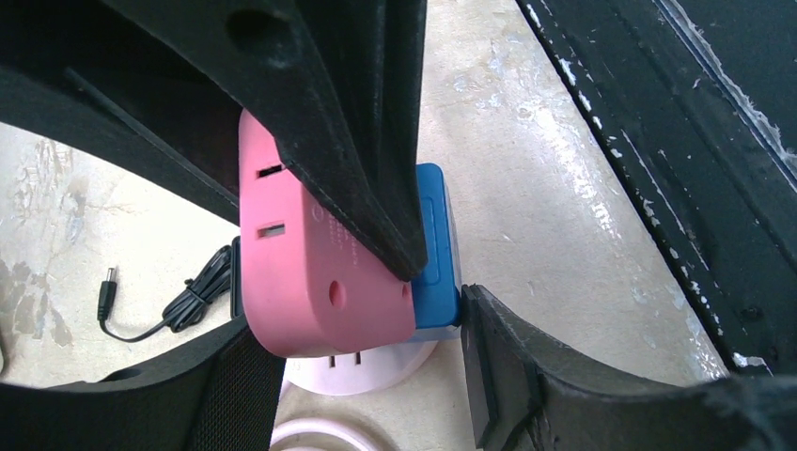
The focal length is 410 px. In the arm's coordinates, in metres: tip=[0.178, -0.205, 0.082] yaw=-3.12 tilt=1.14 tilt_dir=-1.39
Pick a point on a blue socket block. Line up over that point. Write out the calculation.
Blue socket block: at (435, 286)
Spot straight below the gripper: (383, 295)
Offset right in the image ~ 0.023 m
Offset up in the image ~ 0.001 m
Image right, in the arm's axes = (cos(yaw), sin(yaw)) = (cos(-3.12), sin(-3.12)) = (-1.000, -0.022)
Image up, in the arm's axes = (-sin(yaw), cos(yaw)) = (0.022, -1.000)
Move = offset right * image right + offset up * image up = 0.023 * (-1.000, -0.022) + 0.001 * (0.022, -1.000) = (-0.023, -0.002) m
Target = tip + move = (0.178, -0.205) + (-0.023, -0.002) = (0.155, -0.207) m
Length of the move = sqrt((-0.023)**2 + (-0.002)**2) = 0.023 m
Lined up already (within 0.02 m)? 0.023 >= 0.02, so no
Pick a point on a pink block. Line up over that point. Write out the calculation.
Pink block: at (327, 303)
Spot straight below the gripper: (383, 295)
Offset right in the image ~ 0.015 m (measured parallel to the ground, though from here the point appears left of the landing spot)
Offset up in the image ~ -0.009 m
Image right, in the arm's axes = (cos(yaw), sin(yaw)) = (cos(-3.12), sin(-3.12)) = (-1.000, -0.022)
Image up, in the arm's axes = (-sin(yaw), cos(yaw)) = (0.022, -1.000)
Move = offset right * image right + offset up * image up = 0.015 * (-1.000, -0.022) + (-0.009) * (0.022, -1.000) = (-0.015, 0.009) m
Target = tip + move = (0.178, -0.205) + (-0.015, 0.009) = (0.163, -0.196) m
Length of the move = sqrt((-0.015)**2 + 0.009**2) = 0.017 m
Lined up already (within 0.02 m)? 0.017 < 0.02, so yes
